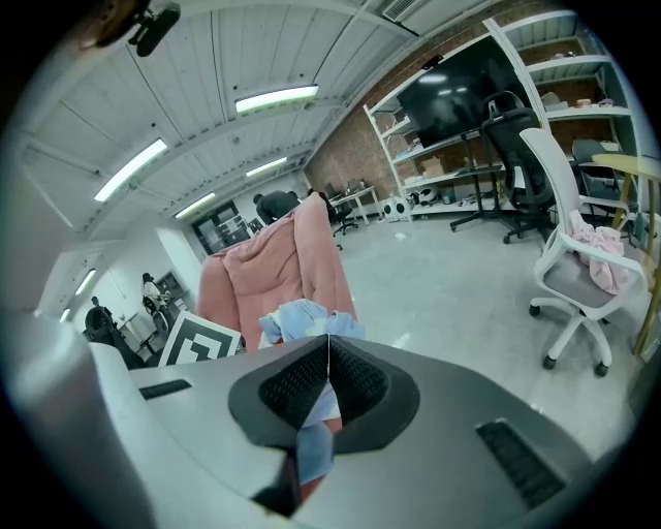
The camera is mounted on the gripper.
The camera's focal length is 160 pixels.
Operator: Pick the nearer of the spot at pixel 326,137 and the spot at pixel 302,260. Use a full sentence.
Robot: Of the spot at pixel 302,260 and the spot at pixel 326,137, the one nearer the lens is the spot at pixel 302,260.
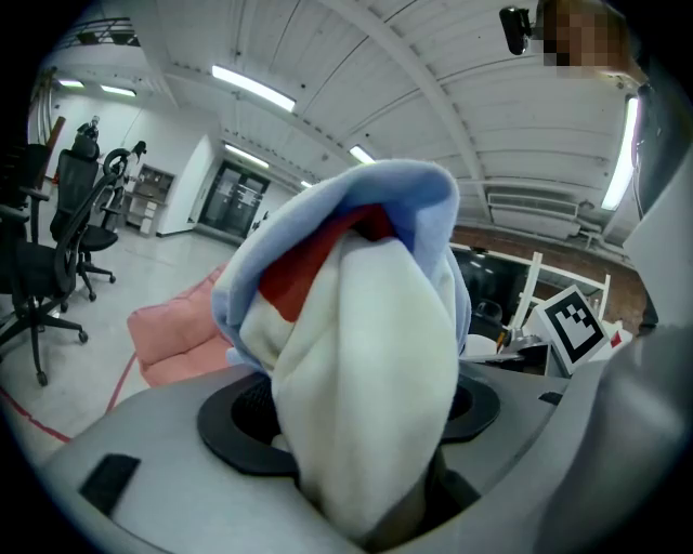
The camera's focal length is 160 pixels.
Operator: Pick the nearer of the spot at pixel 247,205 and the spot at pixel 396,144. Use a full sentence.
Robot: Of the spot at pixel 396,144 and the spot at pixel 247,205, the one nearer the lens is the spot at pixel 396,144.
